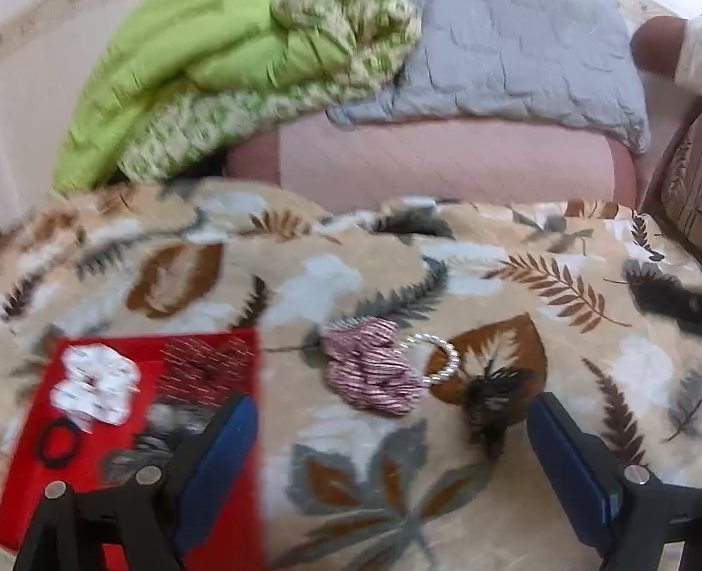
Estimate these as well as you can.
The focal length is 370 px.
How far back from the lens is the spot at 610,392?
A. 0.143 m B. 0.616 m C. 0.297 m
C

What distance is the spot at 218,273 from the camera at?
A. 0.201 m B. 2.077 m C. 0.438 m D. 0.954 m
C

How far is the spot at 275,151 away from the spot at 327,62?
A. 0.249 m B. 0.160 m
B

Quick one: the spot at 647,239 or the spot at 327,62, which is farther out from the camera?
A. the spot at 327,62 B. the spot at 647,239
B

